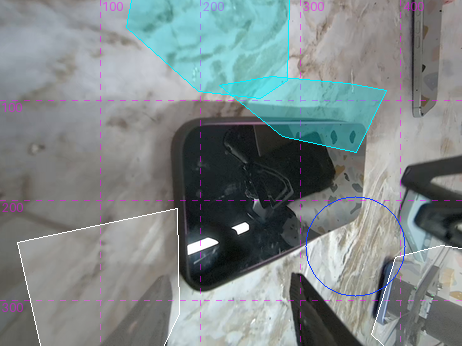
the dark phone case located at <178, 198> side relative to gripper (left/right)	left
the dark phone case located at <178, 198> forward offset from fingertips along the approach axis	13 mm
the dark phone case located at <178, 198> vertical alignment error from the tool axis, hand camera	up by 37 mm
